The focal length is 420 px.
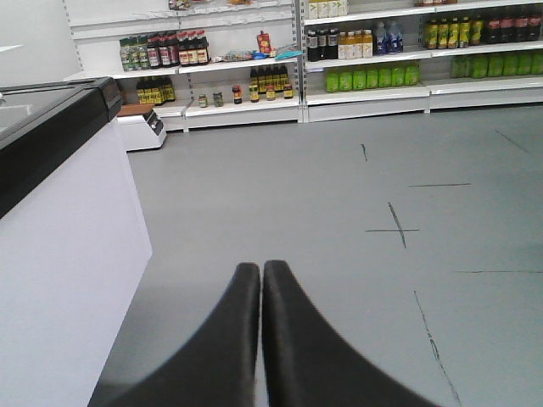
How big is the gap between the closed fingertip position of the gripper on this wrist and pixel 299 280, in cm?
150.1

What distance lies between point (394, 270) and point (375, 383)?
1612mm

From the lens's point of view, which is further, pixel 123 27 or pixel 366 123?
pixel 123 27

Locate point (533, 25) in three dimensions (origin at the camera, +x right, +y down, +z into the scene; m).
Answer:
(1.946, -1.152, 3.012)

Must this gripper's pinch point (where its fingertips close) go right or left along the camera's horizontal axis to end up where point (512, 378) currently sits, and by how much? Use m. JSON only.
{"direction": "right", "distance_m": 0.675}

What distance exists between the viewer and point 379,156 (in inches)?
100.16

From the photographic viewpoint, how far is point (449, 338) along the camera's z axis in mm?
1274

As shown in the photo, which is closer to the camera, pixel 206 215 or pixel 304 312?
pixel 304 312

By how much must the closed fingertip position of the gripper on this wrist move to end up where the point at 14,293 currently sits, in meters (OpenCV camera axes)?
(-0.360, 0.128, 0.500)

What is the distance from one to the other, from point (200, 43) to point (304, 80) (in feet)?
2.847

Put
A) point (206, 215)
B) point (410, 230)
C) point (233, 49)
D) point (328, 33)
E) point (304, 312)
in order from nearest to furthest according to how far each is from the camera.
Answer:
point (304, 312) < point (410, 230) < point (206, 215) < point (328, 33) < point (233, 49)

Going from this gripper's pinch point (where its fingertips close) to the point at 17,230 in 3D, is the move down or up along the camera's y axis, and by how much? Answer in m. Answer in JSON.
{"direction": "down", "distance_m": 0.037}

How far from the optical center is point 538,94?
3.060 metres

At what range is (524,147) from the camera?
2444 millimetres

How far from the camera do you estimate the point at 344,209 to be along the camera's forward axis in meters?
2.009

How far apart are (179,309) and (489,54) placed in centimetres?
298.9

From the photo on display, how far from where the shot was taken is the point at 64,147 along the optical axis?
0.773 m

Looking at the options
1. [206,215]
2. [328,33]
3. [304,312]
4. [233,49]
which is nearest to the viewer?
[304,312]

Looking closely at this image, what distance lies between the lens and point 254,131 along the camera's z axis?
3203 millimetres

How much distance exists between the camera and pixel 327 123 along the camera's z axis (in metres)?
3.194

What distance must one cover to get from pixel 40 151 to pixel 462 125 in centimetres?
281.7

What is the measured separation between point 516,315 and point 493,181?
0.971m

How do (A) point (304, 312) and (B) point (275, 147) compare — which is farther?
(B) point (275, 147)

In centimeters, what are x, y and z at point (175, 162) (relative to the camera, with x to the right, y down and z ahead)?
(-57.2, -15.5, 279.3)

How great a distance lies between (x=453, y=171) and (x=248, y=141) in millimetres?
1374

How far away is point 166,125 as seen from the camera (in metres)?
3.370

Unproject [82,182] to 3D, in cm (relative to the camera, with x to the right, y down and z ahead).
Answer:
(-36.3, -0.6, 86.0)
